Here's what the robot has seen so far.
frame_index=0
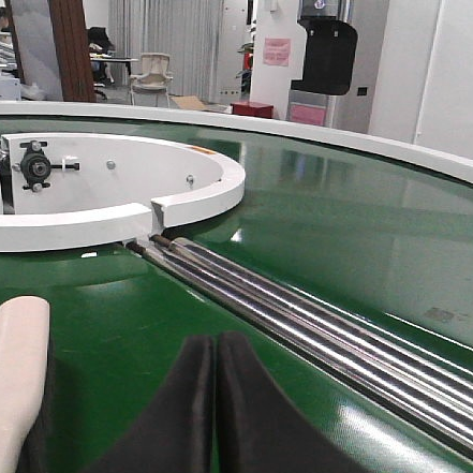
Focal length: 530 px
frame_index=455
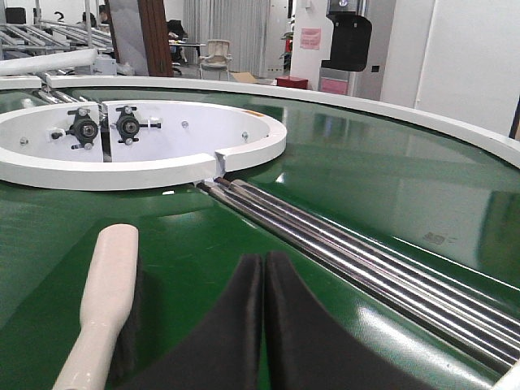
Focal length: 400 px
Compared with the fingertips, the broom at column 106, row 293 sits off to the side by 113 mm left.
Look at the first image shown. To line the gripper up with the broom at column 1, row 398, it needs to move 112 mm left.
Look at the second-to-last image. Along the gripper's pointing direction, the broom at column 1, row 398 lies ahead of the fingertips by 140 mm.
